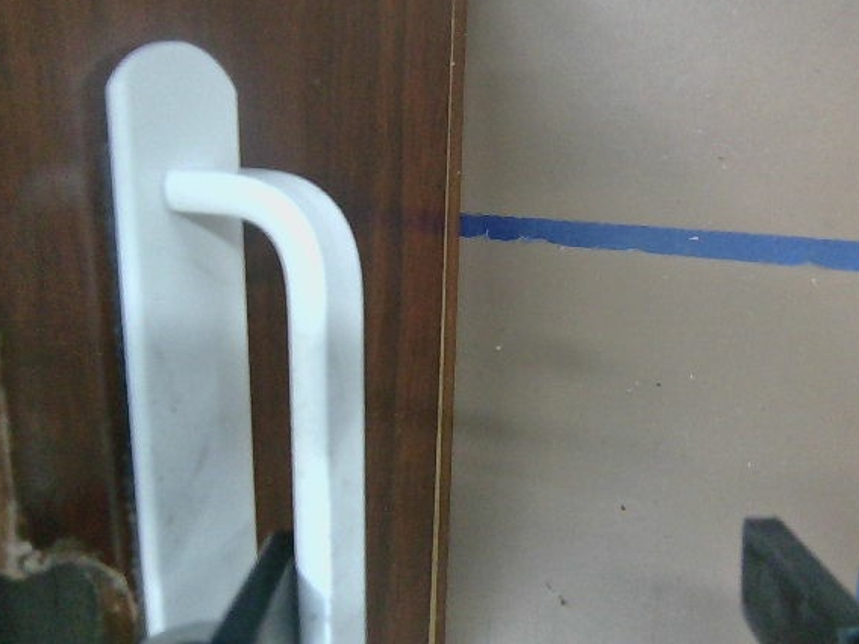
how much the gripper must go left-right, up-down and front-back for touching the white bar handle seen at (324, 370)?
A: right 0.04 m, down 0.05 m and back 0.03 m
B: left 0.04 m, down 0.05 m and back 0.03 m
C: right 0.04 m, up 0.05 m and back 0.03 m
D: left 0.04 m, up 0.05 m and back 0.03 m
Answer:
D
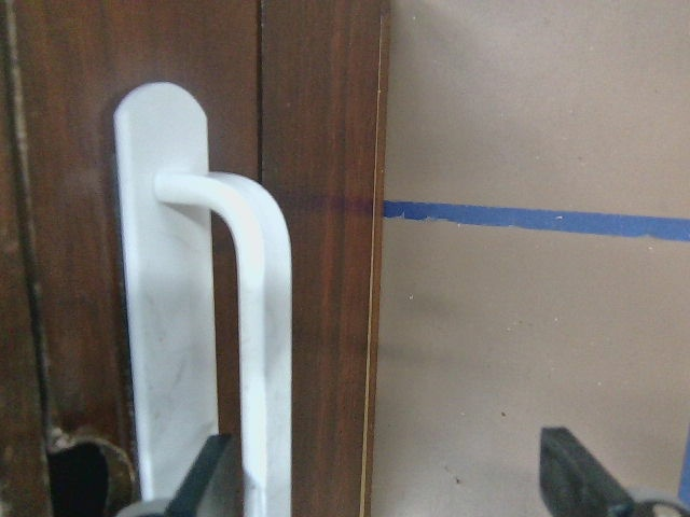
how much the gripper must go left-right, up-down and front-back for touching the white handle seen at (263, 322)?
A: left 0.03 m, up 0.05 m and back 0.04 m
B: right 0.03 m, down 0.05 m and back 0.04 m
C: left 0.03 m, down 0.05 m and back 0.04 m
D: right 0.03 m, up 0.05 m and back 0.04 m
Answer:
A
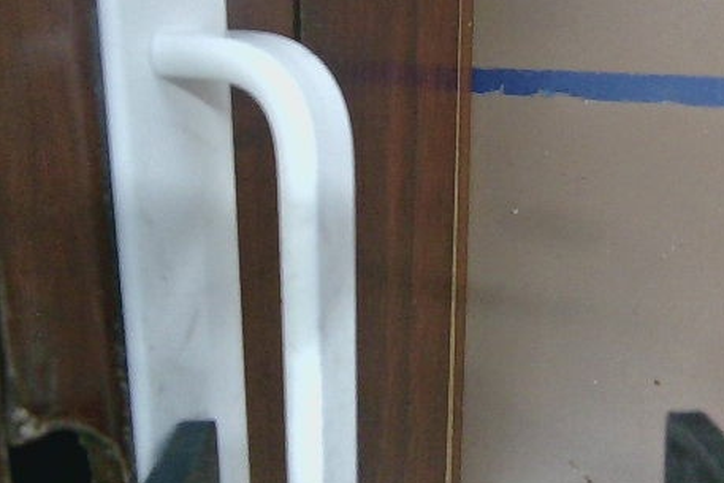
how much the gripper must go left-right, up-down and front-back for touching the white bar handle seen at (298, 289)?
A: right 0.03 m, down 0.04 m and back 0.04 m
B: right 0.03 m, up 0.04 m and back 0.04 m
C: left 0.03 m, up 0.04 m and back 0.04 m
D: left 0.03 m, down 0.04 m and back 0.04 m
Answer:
C
